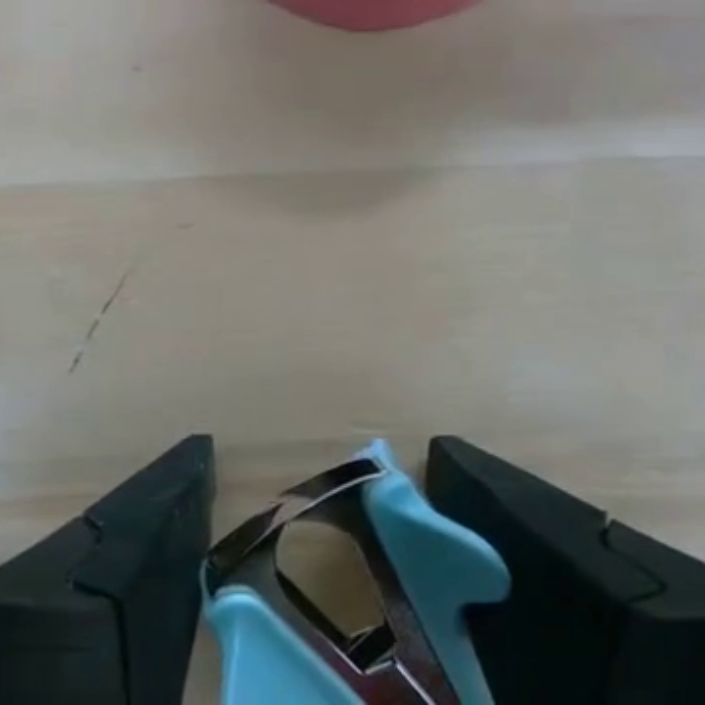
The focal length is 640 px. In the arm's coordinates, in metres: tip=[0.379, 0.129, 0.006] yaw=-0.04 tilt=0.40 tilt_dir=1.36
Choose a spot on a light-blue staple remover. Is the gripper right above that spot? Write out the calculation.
Light-blue staple remover: pixel (359, 574)
Where the gripper would land: (320, 468)
Gap right in the image ≈ 0.005 m
Gap up in the image ≈ -0.015 m
Image right, in the arm's axes = (cos(yaw), sin(yaw)) = (cos(-0.04), sin(-0.04)) = (0.999, -0.040)
Image up, in the arm's axes = (-sin(yaw), cos(yaw)) = (0.040, 0.999)
Move = gap right × image right + gap up × image up = 0.005 × (0.999, -0.040) + (-0.015) × (0.040, 0.999) = (0.004, -0.015) m
New position = tip + move = (0.379, 0.129) + (0.004, -0.015) = (0.383, 0.114) m
Distance to move = √(0.004² + (-0.015)²) = 0.016 m
Lined up (within 0.02 m)? 0.016 < 0.02, so yes
